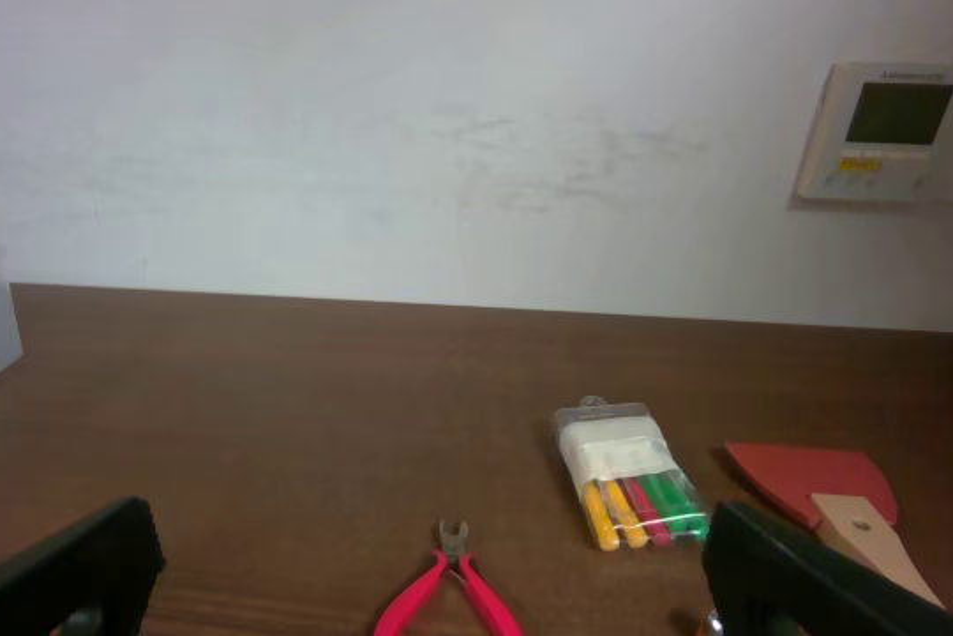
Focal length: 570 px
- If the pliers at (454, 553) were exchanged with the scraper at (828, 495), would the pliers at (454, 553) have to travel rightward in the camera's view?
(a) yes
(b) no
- (a) yes
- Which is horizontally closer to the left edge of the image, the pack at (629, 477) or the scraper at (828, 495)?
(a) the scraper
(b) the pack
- (b) the pack
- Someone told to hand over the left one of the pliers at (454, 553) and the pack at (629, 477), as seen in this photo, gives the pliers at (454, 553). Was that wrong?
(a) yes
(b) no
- (b) no
